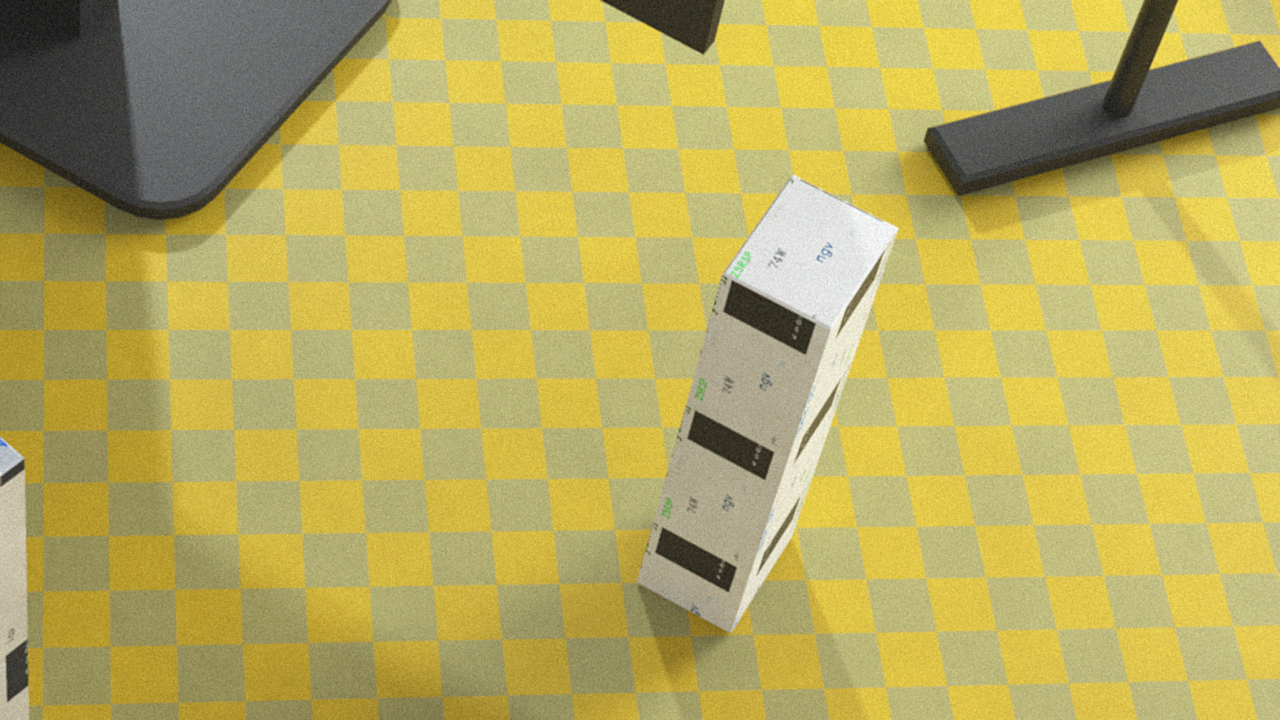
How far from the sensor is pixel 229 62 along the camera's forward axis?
1187mm

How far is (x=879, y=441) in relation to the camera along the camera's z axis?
1.137 metres

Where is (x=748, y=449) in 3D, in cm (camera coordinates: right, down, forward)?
(3.5, 2.9, 99.8)

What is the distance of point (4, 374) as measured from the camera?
3.599 feet

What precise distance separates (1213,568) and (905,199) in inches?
7.65

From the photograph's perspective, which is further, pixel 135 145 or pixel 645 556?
pixel 135 145

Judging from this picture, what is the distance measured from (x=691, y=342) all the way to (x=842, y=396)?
60mm

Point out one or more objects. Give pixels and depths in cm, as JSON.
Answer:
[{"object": "box", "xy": [763, 399], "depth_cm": 97.6}]

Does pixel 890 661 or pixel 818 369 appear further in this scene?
pixel 890 661

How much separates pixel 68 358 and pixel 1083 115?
417mm

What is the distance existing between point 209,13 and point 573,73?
14.5 cm

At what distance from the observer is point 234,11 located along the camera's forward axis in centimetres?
120.3

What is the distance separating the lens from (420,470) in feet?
3.606

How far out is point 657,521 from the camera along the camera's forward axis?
3.450 ft

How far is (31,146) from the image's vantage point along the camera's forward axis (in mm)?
1149

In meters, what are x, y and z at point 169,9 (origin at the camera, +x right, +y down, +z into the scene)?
(-0.184, -0.137, 1.198)

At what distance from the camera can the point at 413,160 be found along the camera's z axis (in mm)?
1184

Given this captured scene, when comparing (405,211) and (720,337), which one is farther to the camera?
(405,211)
